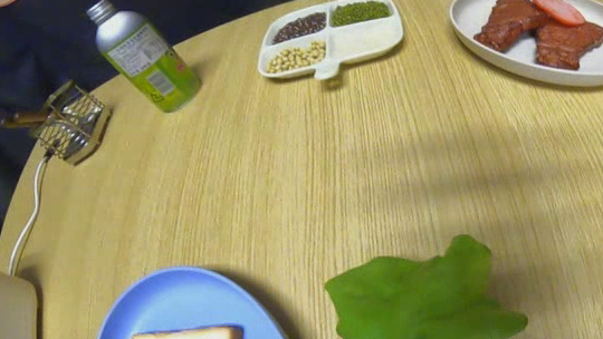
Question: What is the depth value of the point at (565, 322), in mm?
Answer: Around 156 millimetres.

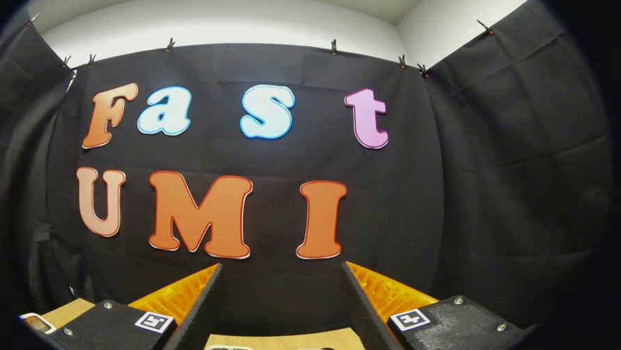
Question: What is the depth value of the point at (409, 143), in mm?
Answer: Around 802 millimetres.

